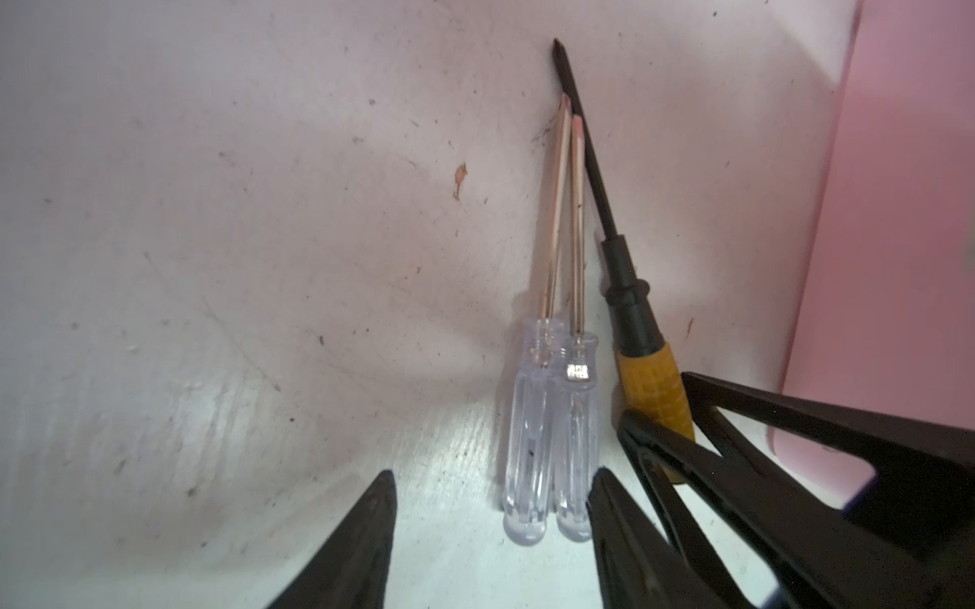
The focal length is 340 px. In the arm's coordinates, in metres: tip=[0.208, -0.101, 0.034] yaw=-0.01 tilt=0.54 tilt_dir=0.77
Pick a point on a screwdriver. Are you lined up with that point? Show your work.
Screwdriver: pixel (529, 440)
Spot straight below the gripper: (456, 446)
Offset right in the image: about 0.022 m
Offset up in the image: about 0.004 m
Image right, in the arm's axes = (cos(yaw), sin(yaw)) = (cos(-0.01), sin(-0.01)) = (1.000, -0.010)
Image up, in the arm's axes = (-sin(yaw), cos(yaw)) = (0.010, 1.000)
Move = offset right * image right + offset up * image up = 0.022 * (1.000, -0.010) + 0.004 * (0.010, 1.000) = (0.022, 0.004) m
Goal = tip + move = (0.208, -0.101) + (0.022, 0.004) = (0.230, -0.097) m
Length of the move = sqrt(0.022^2 + 0.004^2) = 0.022 m
Lined up (within 0.02 m)? 0.022 >= 0.02, so no
